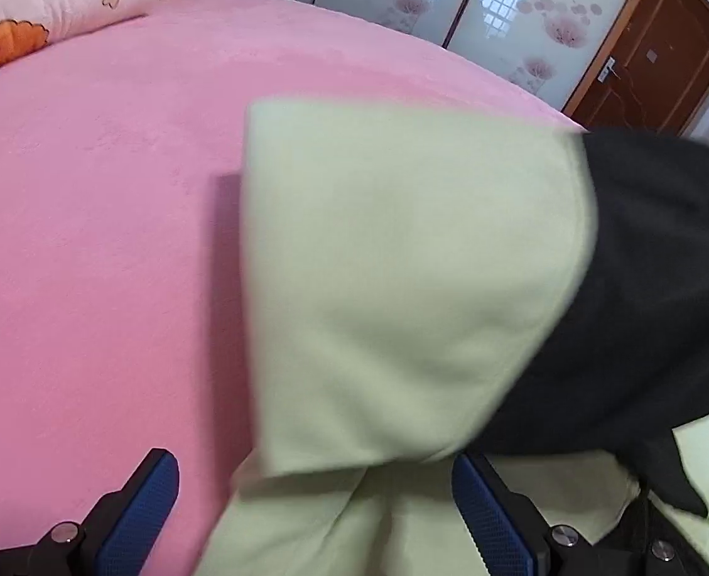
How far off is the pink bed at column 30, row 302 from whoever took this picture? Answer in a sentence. The distance from the camera to the pink bed at column 30, row 302 is 14.2 cm.
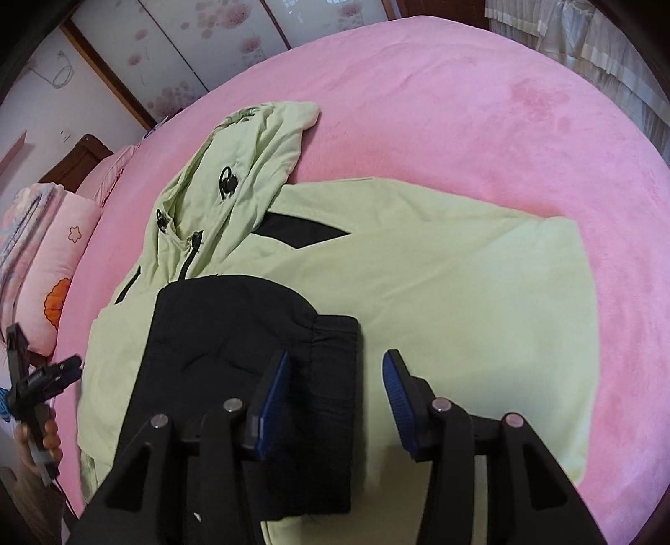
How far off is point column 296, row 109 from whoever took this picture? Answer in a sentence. The distance from the camera to point column 296, row 109 is 24.7 cm.
